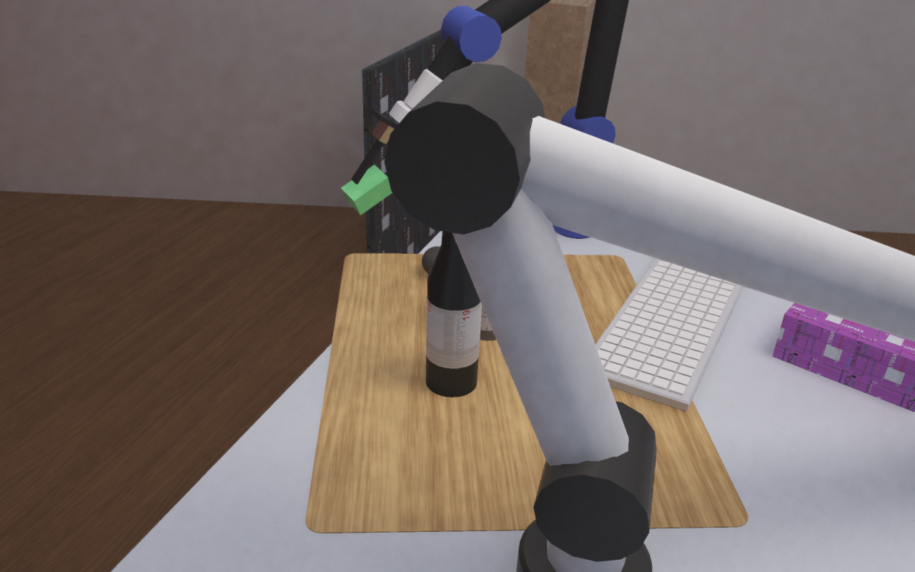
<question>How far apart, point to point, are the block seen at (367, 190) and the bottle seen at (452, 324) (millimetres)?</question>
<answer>around 317 millimeters</answer>
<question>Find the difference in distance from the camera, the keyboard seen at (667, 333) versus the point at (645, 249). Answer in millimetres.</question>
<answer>around 441 millimeters</answer>
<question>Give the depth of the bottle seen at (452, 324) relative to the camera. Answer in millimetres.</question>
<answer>around 853 millimeters</answer>
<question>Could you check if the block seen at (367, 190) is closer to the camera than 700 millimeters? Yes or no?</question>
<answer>no</answer>
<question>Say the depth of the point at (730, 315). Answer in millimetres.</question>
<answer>around 1065 millimeters</answer>
